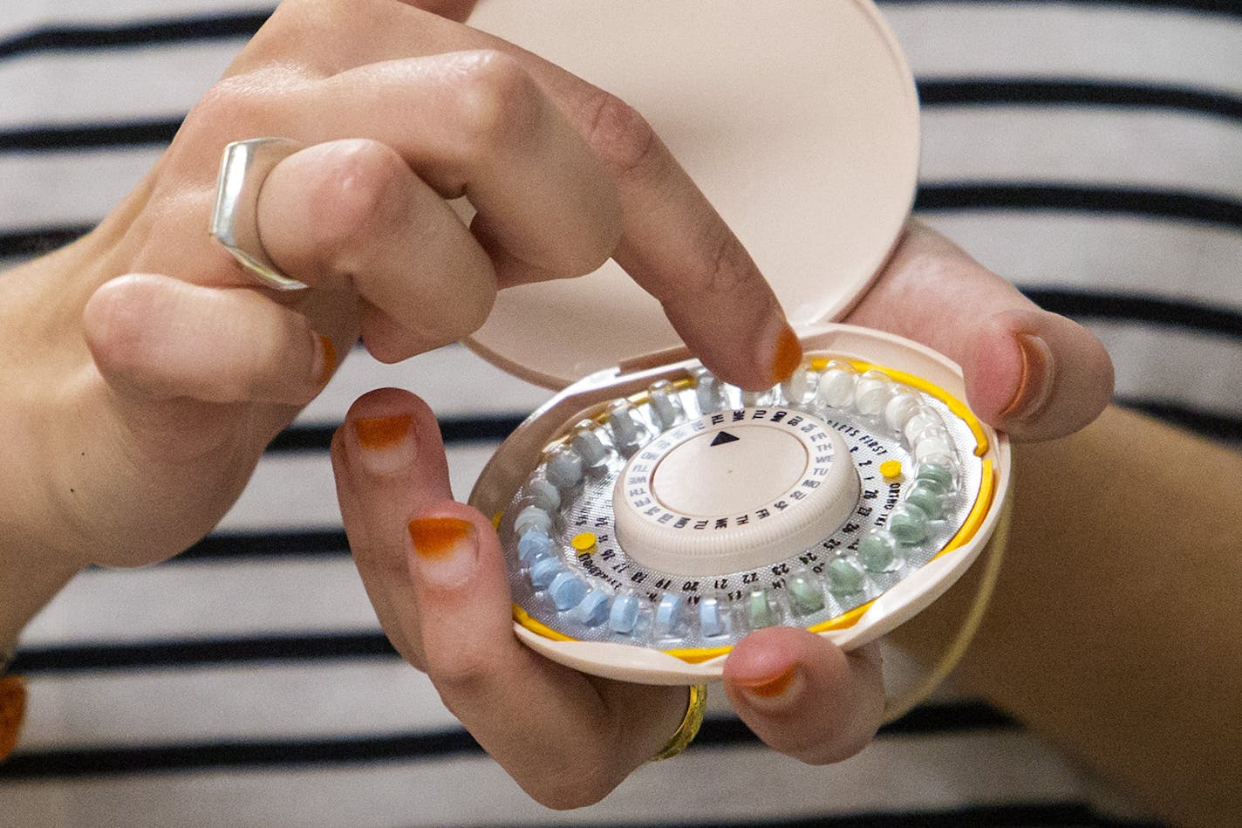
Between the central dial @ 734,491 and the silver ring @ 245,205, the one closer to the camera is the silver ring.
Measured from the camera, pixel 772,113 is 0.291 m away.
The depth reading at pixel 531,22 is 0.280 m.
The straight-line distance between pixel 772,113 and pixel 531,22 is 0.047 m.
